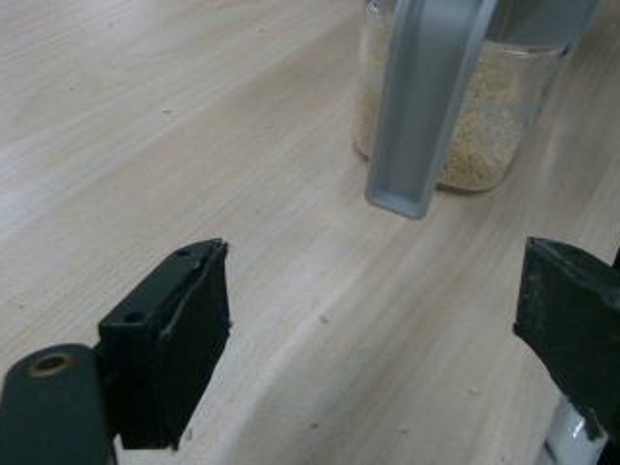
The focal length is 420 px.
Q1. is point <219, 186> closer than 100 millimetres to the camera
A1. Nope

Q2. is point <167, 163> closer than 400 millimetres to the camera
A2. Yep

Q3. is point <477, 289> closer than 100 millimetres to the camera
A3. Nope

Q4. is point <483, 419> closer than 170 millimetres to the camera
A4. Yep

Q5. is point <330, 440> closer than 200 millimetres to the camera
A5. Yep

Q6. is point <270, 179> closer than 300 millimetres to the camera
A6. Yep

